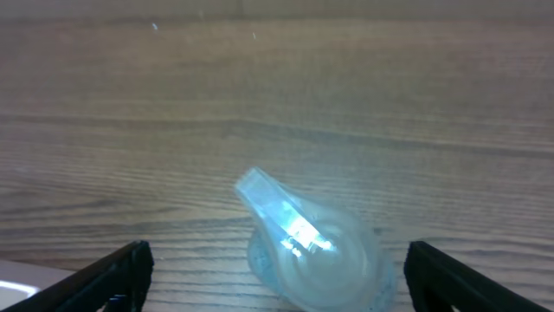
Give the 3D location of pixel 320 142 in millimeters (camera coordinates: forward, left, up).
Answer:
(284, -47, 12)

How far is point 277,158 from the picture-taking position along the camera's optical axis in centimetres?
28.2

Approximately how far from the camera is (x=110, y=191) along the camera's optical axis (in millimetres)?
289

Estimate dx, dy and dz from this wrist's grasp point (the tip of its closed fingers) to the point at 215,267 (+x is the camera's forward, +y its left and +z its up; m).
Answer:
(0.153, 0.052, -0.065)

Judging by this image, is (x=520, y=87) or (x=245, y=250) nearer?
(x=245, y=250)

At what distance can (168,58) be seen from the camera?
355mm

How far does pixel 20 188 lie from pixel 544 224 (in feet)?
1.663

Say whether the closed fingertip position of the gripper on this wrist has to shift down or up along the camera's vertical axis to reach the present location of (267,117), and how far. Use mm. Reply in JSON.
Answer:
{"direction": "up", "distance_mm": 75}

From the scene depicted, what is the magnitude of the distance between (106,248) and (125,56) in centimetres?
24.1

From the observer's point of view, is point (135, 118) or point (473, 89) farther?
point (135, 118)

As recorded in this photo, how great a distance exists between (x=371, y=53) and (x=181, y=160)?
0.805 feet

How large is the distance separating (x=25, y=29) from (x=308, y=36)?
0.414 metres

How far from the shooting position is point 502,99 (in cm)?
28.1

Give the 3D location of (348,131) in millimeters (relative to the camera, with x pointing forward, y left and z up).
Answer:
(286, -75, 24)

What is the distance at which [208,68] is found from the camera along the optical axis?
0.340m

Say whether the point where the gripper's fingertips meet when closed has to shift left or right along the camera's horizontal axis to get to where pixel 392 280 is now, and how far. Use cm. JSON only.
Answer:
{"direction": "right", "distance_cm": 9.7}

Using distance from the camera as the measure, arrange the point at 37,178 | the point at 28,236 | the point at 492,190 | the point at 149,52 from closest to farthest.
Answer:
1. the point at 492,190
2. the point at 28,236
3. the point at 37,178
4. the point at 149,52

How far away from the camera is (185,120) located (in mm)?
313

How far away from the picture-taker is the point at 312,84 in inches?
12.36

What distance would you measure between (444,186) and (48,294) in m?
0.280

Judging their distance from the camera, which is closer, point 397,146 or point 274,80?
point 397,146

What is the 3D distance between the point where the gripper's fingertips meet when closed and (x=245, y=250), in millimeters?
167

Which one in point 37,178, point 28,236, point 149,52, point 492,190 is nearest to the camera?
point 492,190

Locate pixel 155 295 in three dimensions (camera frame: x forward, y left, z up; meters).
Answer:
(0.244, 0.104, -0.123)

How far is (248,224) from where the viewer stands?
10.28 inches

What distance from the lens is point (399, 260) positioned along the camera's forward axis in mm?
233

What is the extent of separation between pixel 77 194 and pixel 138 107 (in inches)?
4.51
